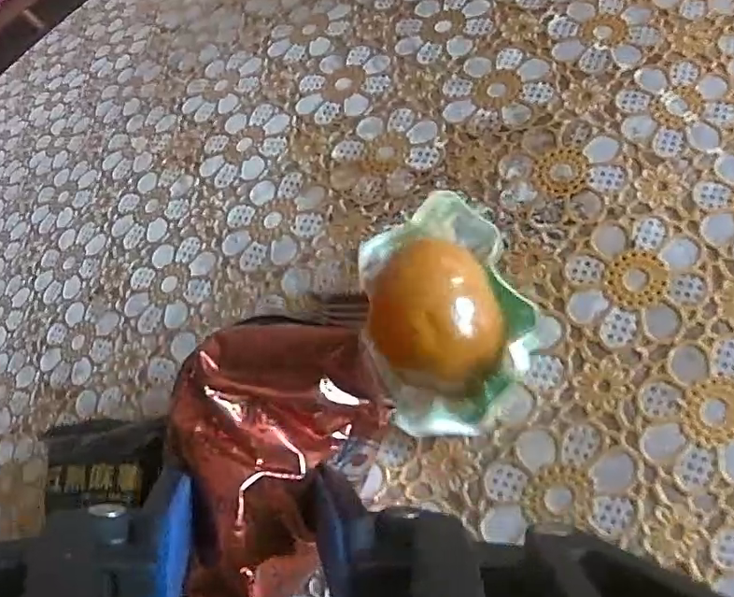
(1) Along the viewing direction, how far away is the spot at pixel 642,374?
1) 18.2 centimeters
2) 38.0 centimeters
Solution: 1
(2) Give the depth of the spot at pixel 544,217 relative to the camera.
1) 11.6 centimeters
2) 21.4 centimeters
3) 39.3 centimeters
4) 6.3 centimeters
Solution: 2
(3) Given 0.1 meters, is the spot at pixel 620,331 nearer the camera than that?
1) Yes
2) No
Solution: 2
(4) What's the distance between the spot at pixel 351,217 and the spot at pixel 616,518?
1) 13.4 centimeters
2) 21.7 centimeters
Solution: 1
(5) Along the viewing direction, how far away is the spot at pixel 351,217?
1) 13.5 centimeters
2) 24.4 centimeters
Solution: 2
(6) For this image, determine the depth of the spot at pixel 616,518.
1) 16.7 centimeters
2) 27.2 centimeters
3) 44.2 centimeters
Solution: 1
